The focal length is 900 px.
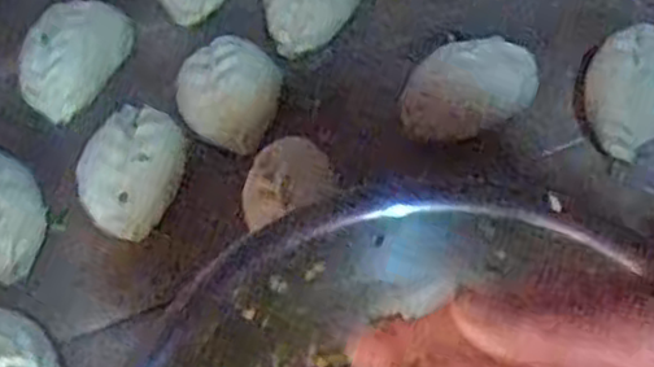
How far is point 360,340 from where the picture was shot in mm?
543

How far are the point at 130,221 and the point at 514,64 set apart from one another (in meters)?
0.29

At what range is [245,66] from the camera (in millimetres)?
645

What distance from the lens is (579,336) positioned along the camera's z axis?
25.5 centimetres

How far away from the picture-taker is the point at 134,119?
63.1 cm

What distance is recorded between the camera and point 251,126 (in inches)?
25.13

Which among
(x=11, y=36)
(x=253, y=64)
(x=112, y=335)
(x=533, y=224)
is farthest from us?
(x=11, y=36)

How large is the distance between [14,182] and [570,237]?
368mm

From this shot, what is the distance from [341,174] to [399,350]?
0.14 m

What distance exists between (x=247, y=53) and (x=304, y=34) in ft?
0.20

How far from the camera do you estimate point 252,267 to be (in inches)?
19.24

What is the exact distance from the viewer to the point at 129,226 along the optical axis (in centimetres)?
60.9

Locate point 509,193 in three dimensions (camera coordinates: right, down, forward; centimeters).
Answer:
(12.5, 0.7, 61.3)

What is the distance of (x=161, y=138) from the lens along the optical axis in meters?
0.62

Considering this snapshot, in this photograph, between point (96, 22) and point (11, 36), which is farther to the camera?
point (11, 36)

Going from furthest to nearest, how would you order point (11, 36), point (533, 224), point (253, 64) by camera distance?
point (11, 36), point (253, 64), point (533, 224)

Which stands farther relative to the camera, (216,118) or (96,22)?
(96,22)

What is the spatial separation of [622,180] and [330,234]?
0.24 metres

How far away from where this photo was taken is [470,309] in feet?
0.86

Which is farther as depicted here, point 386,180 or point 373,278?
point 386,180

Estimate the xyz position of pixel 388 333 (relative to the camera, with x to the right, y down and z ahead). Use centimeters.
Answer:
(3.8, 9.2, 54.7)

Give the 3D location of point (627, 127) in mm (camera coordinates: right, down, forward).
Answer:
(212, -39, 628)

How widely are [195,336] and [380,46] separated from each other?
321 mm
